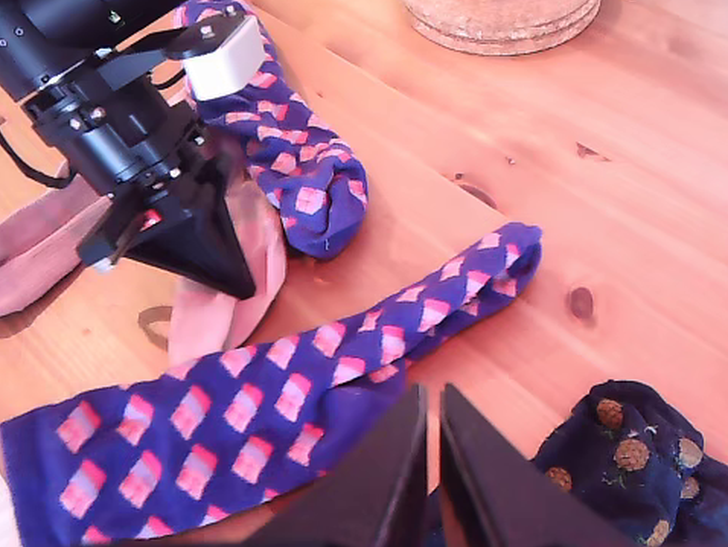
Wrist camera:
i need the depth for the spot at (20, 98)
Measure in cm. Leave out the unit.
34.8
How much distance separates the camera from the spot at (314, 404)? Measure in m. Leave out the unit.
0.361
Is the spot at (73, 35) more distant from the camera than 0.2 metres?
yes
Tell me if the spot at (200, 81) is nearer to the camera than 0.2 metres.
no
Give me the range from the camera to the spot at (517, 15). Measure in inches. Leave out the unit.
21.9
